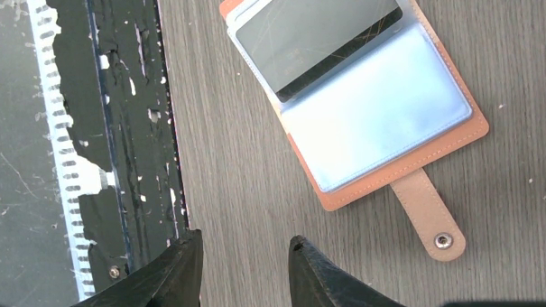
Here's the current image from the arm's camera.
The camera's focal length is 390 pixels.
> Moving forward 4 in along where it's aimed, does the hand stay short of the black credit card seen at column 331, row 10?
yes
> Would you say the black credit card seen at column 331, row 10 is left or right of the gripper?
right
